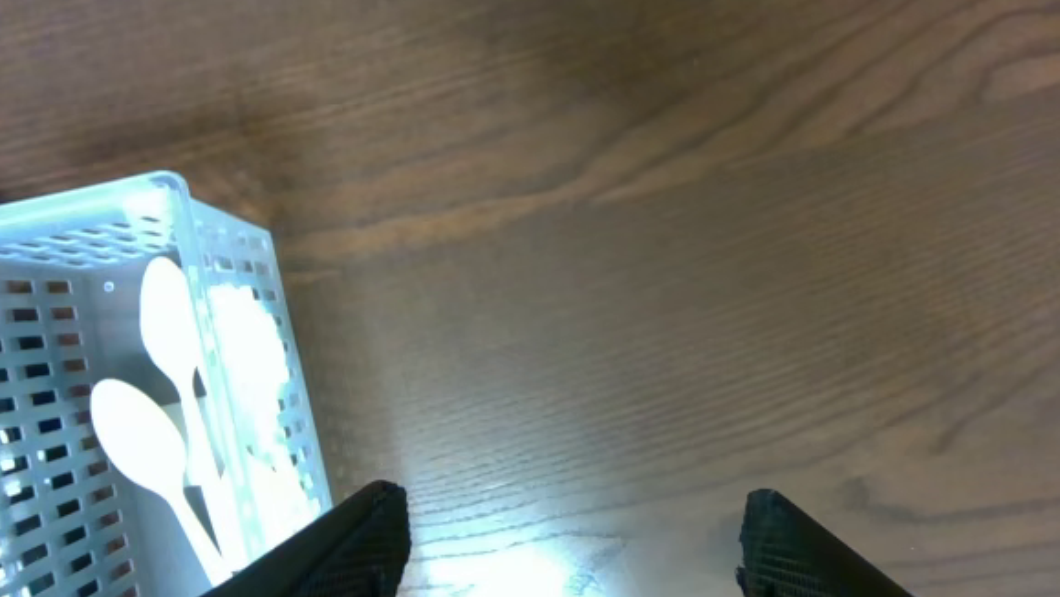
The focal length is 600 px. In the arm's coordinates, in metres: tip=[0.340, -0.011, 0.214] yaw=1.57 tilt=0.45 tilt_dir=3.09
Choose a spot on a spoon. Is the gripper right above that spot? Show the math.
Spoon: at (140, 436)
Where the gripper would land: (563, 388)
Gap right in the picture ≈ -0.214 m
Gap up in the picture ≈ -0.022 m
Picture right, in the arm's axes = (cos(yaw), sin(yaw)) = (cos(1.57), sin(1.57)) = (0.001, 1.000)
Picture up, in the arm's axes = (-sin(yaw), cos(yaw)) = (-1.000, 0.001)
Move = gap right × picture right + gap up × picture up = -0.214 × (0.001, 1.000) + (-0.022) × (-1.000, 0.001) = (0.022, -0.214) m
New position = tip + move = (0.340, -0.011) + (0.022, -0.214) = (0.362, -0.225) m
Length of the move = √(0.022² + (-0.214)²) = 0.215 m
Lined up (within 0.02 m)? 0.215 ≥ 0.02, so no
